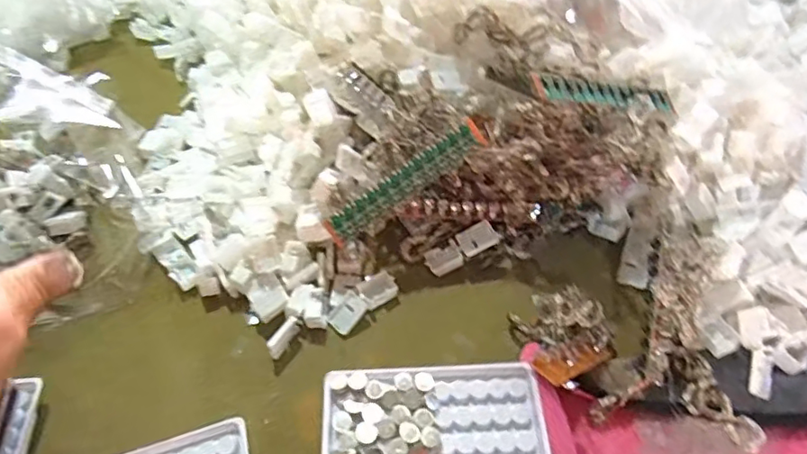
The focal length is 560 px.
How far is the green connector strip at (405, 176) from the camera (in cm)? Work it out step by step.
Endpoints: (330, 236), (479, 129)
True span ≈ 12.8 cm
Apparent span = √((479 - 330)² + (236 - 129)²) = 183 px
Distance = focal length × true span / apparent span = 560 × 12.8 / 183 = 39.2 cm
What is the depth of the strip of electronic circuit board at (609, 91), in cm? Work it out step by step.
Endpoints: (533, 84), (669, 99)
True span ≈ 9.7 cm
Apparent span = √((669 - 533)² + (99 - 84)²) = 137 px
Distance = focal length × true span / apparent span = 560 × 9.7 / 137 = 39.6 cm
